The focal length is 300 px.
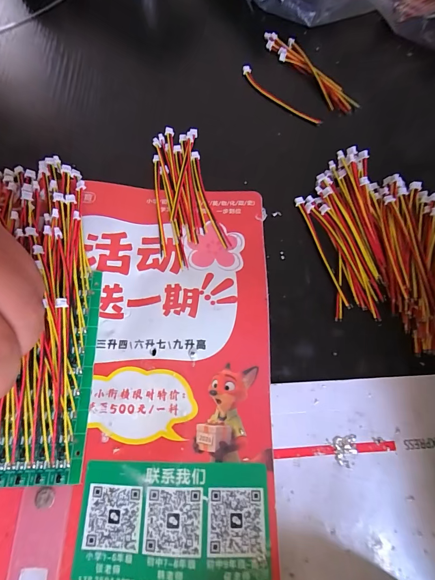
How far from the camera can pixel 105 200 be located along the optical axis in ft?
0.589

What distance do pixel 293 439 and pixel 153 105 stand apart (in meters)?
0.509

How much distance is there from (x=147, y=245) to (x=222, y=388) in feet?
0.293

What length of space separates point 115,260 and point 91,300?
0.026m

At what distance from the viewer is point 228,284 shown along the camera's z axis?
16.2cm

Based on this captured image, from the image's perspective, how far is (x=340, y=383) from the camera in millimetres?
153

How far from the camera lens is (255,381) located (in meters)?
0.149

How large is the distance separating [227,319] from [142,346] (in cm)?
4.5

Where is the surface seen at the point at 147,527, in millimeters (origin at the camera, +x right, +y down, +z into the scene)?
(-29, 99, 126)

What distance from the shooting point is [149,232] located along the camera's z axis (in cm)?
17.8

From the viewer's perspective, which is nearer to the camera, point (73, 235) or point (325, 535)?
point (325, 535)

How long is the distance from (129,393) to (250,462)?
65 millimetres

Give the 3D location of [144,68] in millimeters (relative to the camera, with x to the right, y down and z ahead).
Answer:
(-98, -295, 403)

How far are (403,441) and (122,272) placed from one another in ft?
0.542

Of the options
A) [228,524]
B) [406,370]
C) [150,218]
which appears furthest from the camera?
[150,218]

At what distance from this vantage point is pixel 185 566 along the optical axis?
0.396 feet

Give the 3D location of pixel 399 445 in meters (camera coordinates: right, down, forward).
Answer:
(0.087, 0.074, 0.144)

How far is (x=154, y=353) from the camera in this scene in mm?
152

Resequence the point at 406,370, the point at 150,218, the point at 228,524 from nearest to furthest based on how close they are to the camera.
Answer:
the point at 228,524
the point at 406,370
the point at 150,218

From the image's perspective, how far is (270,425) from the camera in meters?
0.143

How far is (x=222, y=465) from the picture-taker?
0.445ft

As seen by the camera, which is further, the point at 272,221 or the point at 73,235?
the point at 272,221
